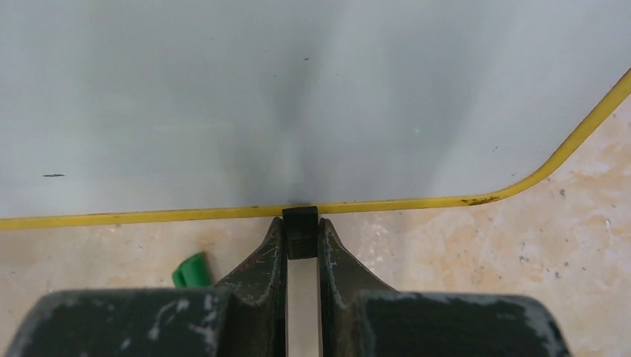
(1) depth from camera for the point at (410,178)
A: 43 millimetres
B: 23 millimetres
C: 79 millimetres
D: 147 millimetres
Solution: D
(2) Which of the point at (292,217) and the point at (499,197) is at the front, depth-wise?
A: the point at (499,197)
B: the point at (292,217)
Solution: B
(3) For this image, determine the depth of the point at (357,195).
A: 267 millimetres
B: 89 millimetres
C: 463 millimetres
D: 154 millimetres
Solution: D
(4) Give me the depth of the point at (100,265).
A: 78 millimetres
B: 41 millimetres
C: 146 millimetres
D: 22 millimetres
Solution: C
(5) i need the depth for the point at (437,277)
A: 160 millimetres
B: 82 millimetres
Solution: A
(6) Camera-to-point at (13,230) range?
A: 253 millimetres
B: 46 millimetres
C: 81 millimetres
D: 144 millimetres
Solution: D
